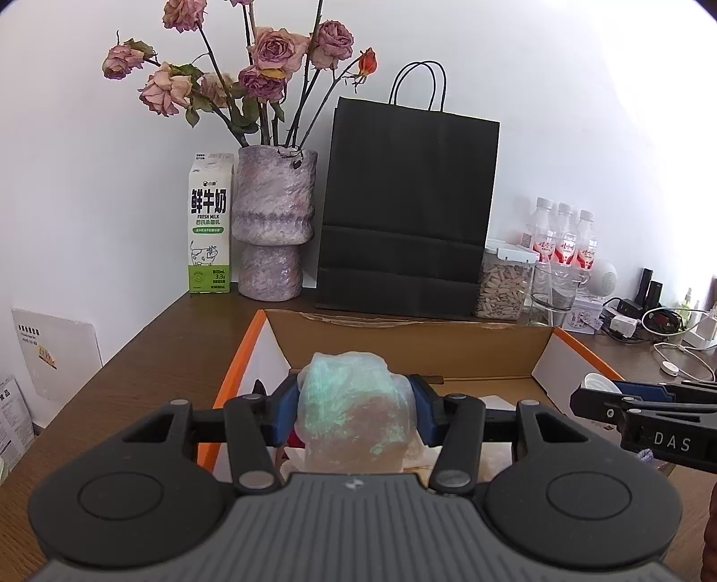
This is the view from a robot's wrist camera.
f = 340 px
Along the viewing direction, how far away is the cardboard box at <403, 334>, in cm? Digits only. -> 32.6
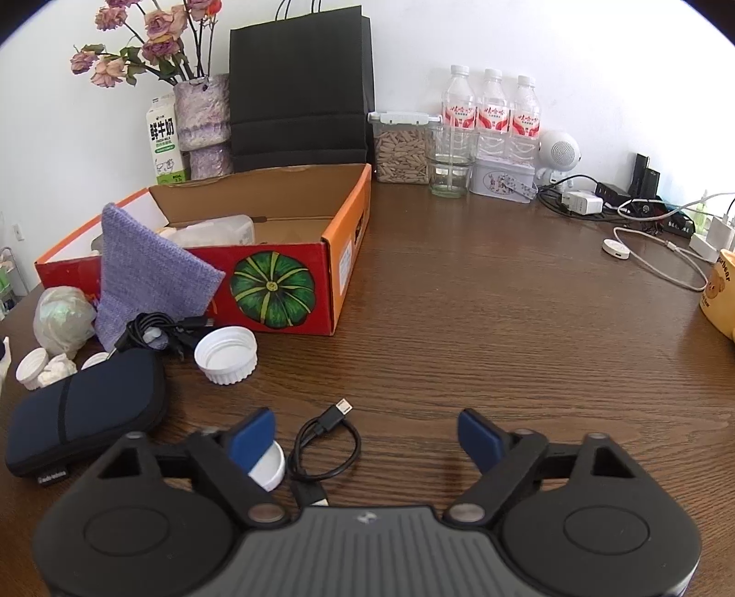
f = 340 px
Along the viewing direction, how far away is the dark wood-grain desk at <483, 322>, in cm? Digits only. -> 24.5
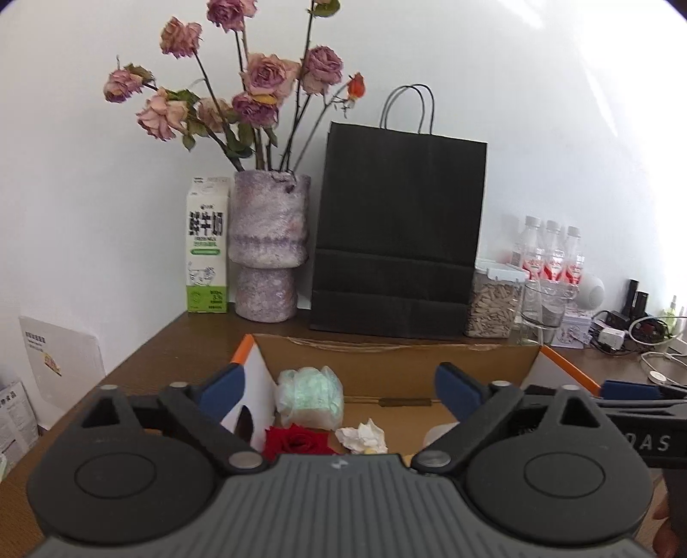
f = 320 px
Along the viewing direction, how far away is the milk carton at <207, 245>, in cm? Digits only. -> 49.6
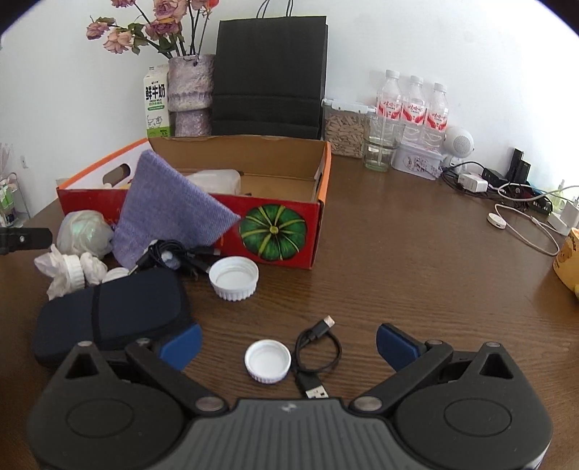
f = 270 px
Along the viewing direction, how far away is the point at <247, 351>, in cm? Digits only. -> 17.0
